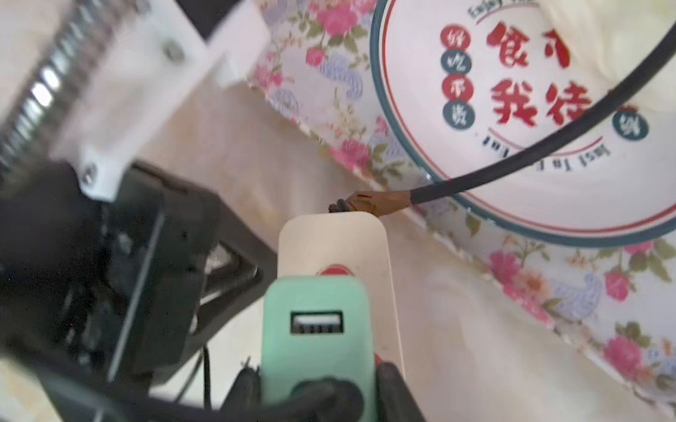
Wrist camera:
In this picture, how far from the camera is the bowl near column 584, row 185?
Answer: ~223 mm
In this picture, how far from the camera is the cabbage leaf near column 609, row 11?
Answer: ~207 mm
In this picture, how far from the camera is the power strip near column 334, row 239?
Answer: ~195 mm
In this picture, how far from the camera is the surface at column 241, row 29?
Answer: ~144 mm
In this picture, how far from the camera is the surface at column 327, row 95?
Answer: ~241 mm
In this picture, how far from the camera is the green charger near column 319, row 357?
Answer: ~94 mm
